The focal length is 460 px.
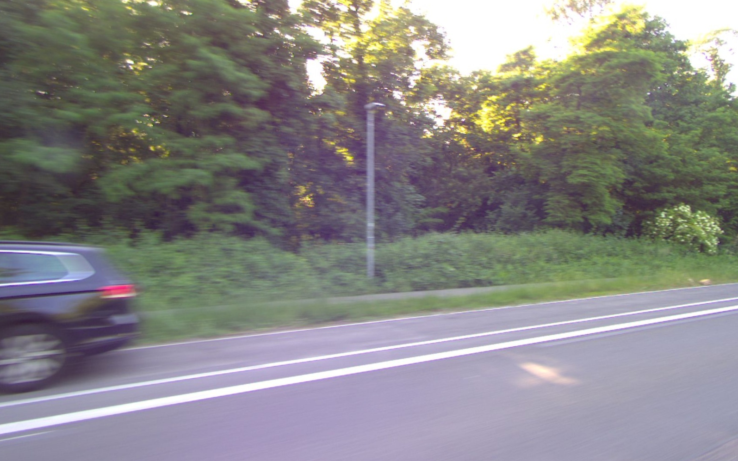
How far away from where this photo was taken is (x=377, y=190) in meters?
21.1

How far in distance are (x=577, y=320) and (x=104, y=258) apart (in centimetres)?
745

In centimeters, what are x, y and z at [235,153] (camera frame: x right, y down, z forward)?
(-404, -223, 1363)

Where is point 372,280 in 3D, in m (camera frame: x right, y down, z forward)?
(0.08, 1.44, 13.68)

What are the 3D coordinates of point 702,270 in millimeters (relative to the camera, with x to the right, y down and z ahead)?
(12271, 1418, 17049)

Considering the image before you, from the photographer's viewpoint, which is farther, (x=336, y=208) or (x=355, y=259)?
(x=336, y=208)

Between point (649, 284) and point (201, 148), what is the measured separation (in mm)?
14224

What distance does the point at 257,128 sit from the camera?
15.6 meters

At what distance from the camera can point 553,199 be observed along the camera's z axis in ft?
72.9

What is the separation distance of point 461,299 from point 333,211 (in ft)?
24.2

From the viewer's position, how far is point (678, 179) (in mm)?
30765

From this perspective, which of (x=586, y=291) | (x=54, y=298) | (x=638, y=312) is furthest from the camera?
(x=586, y=291)

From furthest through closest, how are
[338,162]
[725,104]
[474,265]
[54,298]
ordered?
[725,104] > [338,162] > [474,265] > [54,298]

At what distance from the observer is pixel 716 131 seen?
93.0 feet

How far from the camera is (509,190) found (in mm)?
26847

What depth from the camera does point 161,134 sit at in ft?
44.5

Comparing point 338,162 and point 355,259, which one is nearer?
point 355,259

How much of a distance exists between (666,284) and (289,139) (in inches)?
539

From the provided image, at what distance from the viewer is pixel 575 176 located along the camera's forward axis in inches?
800

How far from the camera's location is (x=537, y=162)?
22032 mm

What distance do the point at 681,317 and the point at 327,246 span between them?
10.1m

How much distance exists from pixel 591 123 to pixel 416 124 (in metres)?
7.74

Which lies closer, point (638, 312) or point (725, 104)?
point (638, 312)
